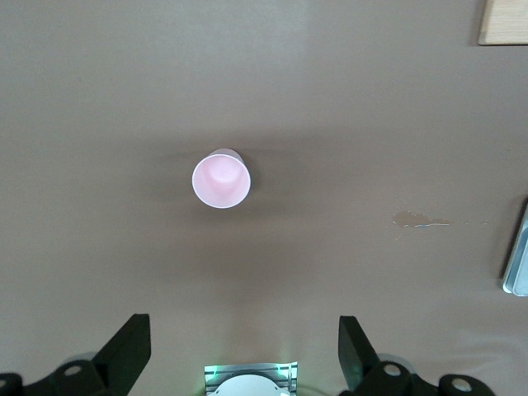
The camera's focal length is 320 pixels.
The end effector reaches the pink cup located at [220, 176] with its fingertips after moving 6.2 cm to the left, 7.1 cm up and 34.7 cm forward.
